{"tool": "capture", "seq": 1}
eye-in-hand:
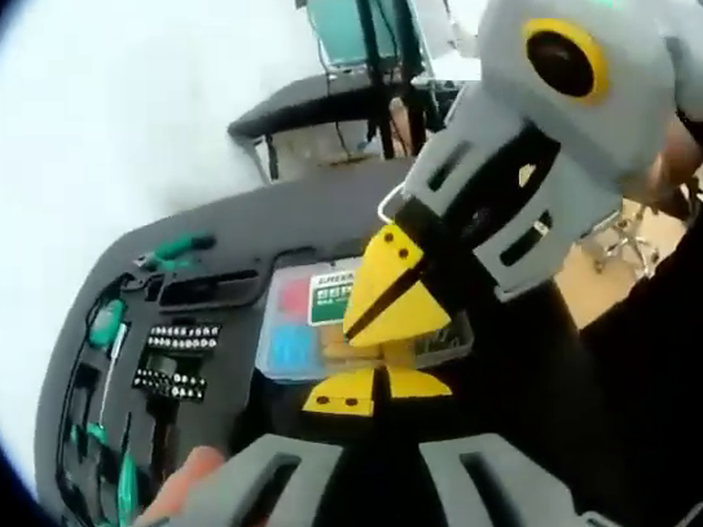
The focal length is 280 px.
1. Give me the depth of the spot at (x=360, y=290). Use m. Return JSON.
{"result_m": 0.12}
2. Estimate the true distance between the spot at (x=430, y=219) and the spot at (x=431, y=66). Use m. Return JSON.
{"result_m": 0.27}
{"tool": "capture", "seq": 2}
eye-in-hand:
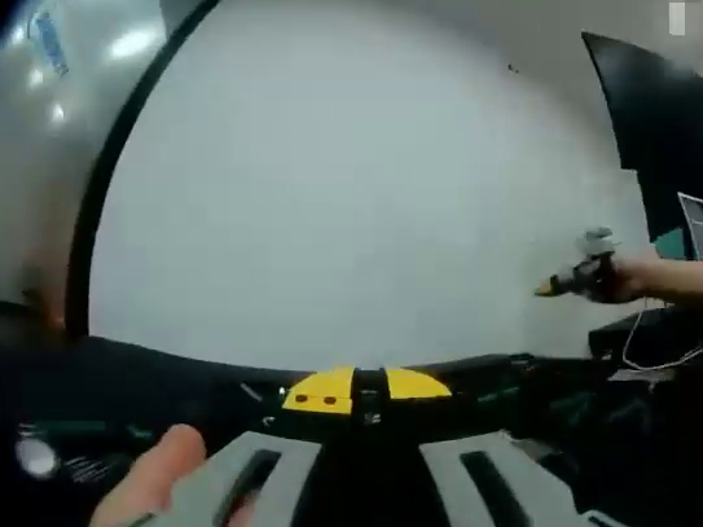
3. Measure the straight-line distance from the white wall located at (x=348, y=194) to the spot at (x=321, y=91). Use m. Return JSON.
{"result_m": 0.38}
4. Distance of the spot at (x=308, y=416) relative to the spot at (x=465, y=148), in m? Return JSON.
{"result_m": 1.01}
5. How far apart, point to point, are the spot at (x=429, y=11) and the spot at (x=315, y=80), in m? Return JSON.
{"result_m": 0.94}
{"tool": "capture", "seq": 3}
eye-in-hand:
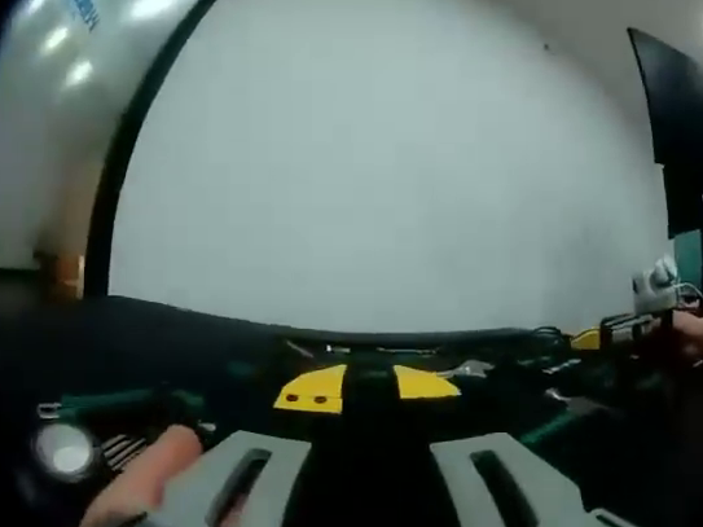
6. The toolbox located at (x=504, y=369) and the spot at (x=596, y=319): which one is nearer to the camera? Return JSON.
{"result": "toolbox located at (x=504, y=369)"}
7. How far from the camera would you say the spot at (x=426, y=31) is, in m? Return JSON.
{"result_m": 0.72}
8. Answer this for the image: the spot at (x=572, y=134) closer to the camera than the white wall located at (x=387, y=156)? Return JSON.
{"result": false}
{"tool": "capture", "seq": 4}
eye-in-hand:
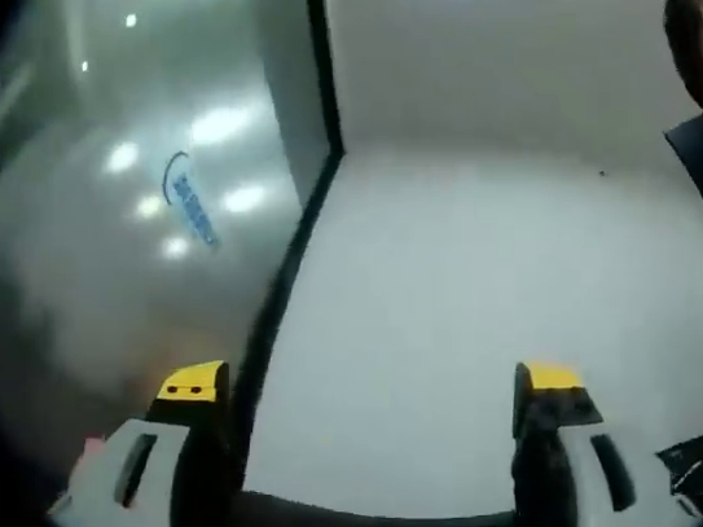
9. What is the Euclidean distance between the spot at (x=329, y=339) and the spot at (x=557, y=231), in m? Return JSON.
{"result_m": 0.95}
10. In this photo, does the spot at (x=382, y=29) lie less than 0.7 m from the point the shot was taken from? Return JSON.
{"result": false}
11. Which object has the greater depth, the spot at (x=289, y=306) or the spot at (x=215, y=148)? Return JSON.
{"result": "spot at (x=289, y=306)"}
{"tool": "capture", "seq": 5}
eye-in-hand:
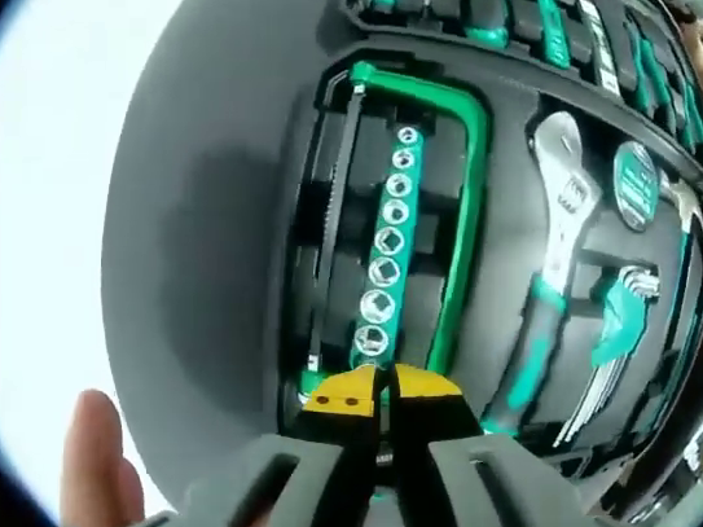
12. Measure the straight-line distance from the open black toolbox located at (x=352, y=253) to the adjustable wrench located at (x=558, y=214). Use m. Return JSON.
{"result_m": 0.11}
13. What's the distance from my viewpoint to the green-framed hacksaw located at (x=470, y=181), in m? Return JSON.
{"result_m": 0.12}
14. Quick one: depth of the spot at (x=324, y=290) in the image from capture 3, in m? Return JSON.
{"result_m": 0.65}
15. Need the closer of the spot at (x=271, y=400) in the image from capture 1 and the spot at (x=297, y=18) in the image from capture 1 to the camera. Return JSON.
{"result": "spot at (x=271, y=400) in the image from capture 1"}
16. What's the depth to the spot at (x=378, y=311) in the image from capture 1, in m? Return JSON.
{"result_m": 0.12}
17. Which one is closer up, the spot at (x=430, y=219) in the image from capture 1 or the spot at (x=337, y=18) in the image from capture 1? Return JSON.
{"result": "spot at (x=430, y=219) in the image from capture 1"}
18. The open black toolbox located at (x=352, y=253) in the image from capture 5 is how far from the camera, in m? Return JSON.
{"result_m": 0.13}
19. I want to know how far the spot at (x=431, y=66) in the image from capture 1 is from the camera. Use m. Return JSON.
{"result_m": 0.25}
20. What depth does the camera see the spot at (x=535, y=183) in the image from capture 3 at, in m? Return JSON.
{"result_m": 0.80}
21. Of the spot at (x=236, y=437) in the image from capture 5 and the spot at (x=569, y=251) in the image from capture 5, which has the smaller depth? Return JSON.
{"result": "spot at (x=569, y=251) in the image from capture 5"}
